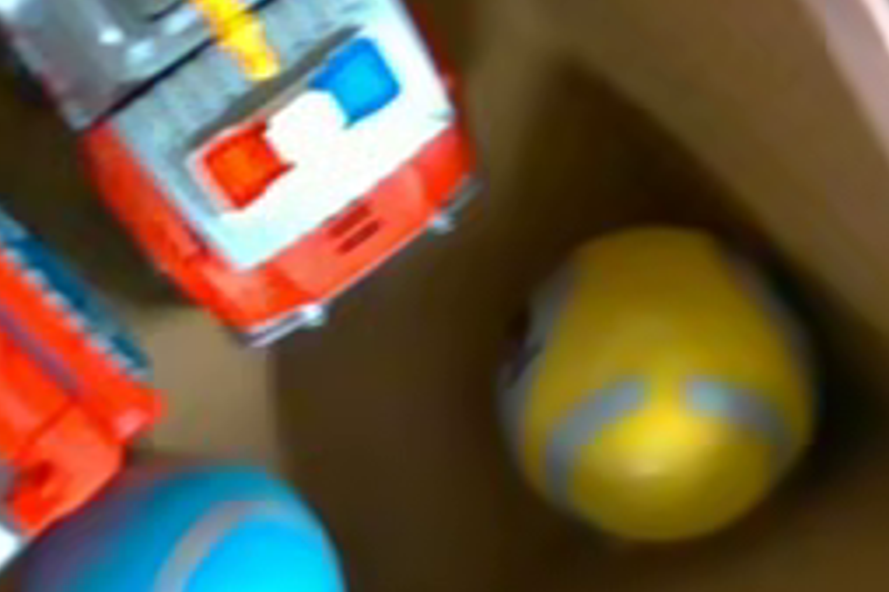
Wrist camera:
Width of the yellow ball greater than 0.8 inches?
Yes
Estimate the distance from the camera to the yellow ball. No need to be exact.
About 7 inches
